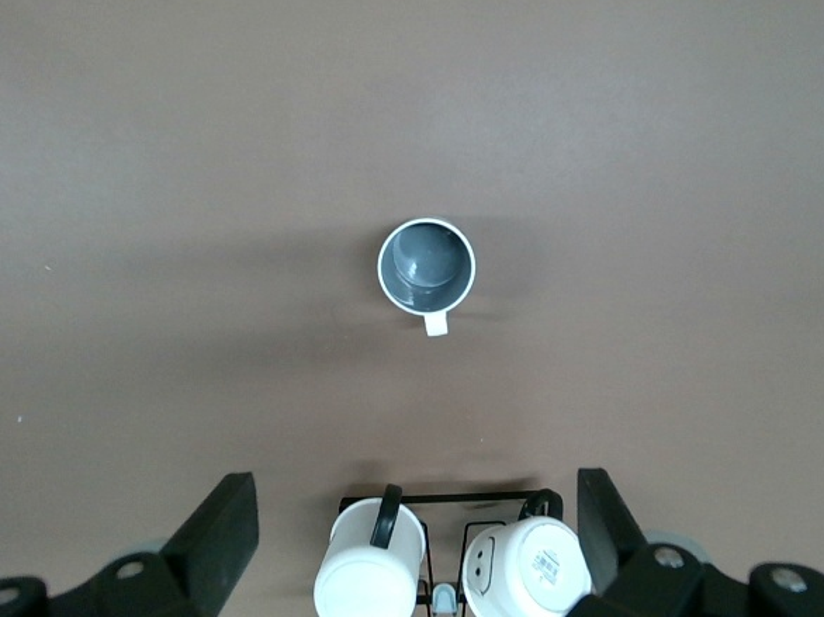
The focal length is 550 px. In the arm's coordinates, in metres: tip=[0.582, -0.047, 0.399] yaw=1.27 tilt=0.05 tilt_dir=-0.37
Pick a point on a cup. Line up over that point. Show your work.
Cup: pixel (426, 259)
Going straight down, the gripper lands at: (440, 277)
Error right in the image ≈ -0.013 m
Error up in the image ≈ 0.019 m
Image right, in the arm's axes = (cos(yaw), sin(yaw)) = (cos(1.27), sin(1.27)) = (0.296, 0.955)
Image up, in the arm's axes = (-sin(yaw), cos(yaw)) = (-0.955, 0.296)
Move = error right × image right + error up × image up = -0.013 × (0.296, 0.955) + 0.019 × (-0.955, 0.296) = (-0.022, -0.007) m
Target = tip + move = (0.582, -0.047) + (-0.022, -0.007) = (0.560, -0.054) m
Distance to move = √((-0.022)² + (-0.007)²) = 0.023 m
Lined up before moving (within 0.02 m)? 0.023 ≥ 0.02, so no
